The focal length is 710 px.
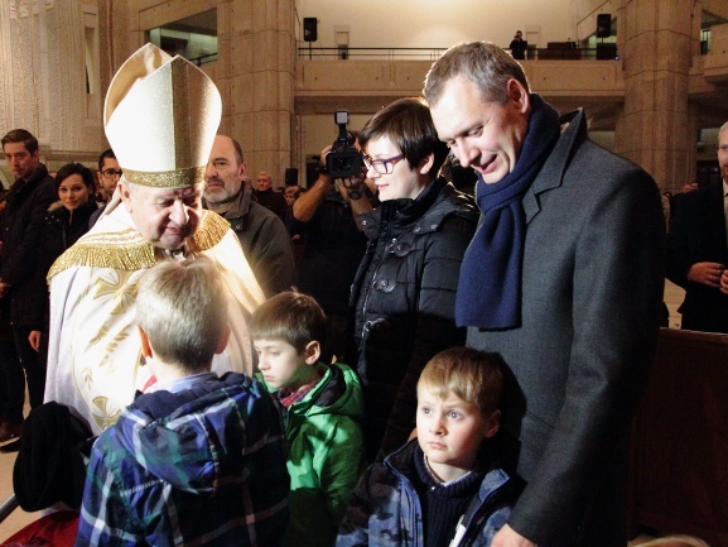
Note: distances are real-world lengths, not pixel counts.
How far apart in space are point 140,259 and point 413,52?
61.3ft

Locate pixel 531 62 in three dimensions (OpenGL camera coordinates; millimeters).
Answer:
(3940, 4948, -16789)

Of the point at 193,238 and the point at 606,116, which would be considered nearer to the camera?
the point at 193,238

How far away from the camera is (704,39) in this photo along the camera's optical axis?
1739 centimetres

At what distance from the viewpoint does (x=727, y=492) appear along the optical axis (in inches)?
108

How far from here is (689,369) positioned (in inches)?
110

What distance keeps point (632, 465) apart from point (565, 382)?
1.91 m

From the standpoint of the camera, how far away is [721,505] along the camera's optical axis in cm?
274

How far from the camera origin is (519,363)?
1404 millimetres

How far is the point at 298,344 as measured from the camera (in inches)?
73.0

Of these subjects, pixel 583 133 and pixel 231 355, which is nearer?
pixel 583 133

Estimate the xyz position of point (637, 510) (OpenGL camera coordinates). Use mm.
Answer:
(1142, -990, -2988)

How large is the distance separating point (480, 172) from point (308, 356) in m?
0.72

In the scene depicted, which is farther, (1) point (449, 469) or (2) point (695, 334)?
(2) point (695, 334)

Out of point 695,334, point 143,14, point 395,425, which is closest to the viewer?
point 395,425

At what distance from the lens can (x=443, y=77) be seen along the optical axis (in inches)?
54.7

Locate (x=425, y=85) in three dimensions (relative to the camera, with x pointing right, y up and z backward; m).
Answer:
(0.13, 0.39, -1.47)

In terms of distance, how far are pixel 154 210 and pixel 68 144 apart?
13.8 metres

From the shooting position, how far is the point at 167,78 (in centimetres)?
179

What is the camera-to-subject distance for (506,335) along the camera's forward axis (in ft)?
4.65

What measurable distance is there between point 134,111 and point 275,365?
0.74 meters

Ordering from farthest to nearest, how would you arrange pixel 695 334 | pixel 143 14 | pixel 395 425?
1. pixel 143 14
2. pixel 695 334
3. pixel 395 425

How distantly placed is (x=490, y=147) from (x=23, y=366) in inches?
159
